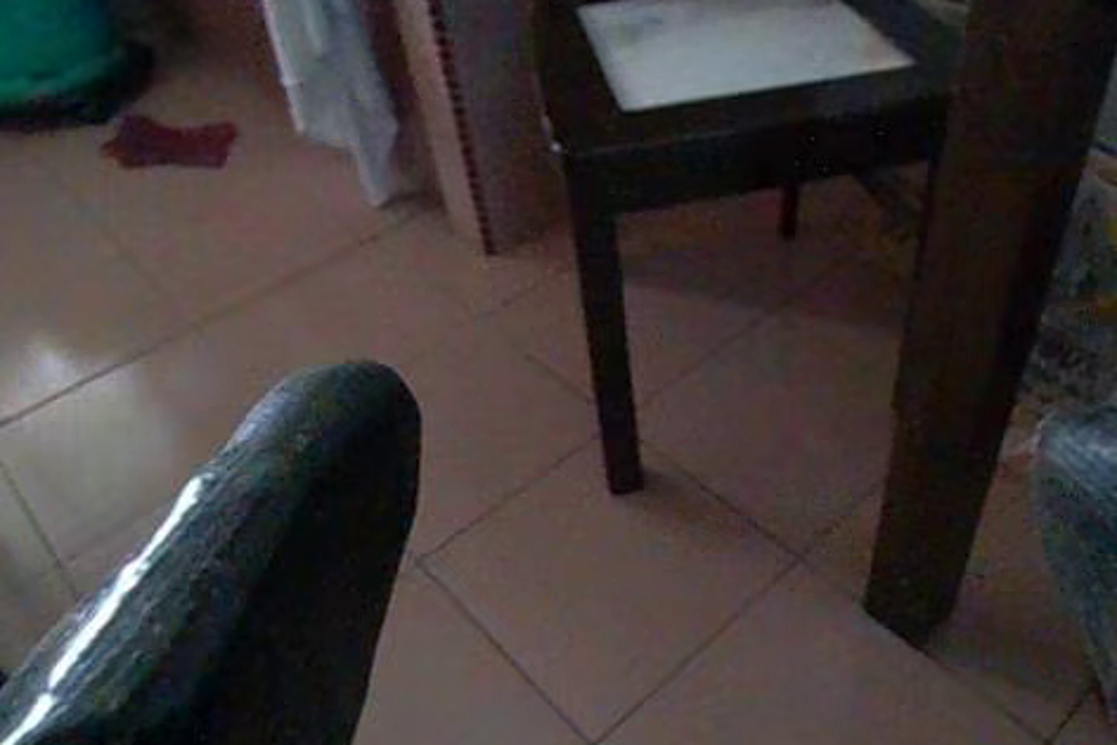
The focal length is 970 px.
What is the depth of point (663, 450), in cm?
108.1
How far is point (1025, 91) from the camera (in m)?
0.496
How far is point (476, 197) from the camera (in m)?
1.293
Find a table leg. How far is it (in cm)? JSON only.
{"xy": [1037, 55], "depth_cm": 48.1}
